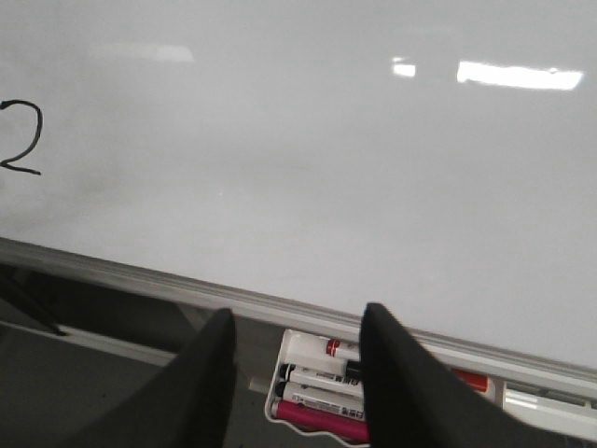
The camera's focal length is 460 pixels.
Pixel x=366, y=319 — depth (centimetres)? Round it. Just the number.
11

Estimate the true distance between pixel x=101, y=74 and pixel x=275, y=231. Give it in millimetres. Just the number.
141

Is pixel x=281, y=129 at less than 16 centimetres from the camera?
no

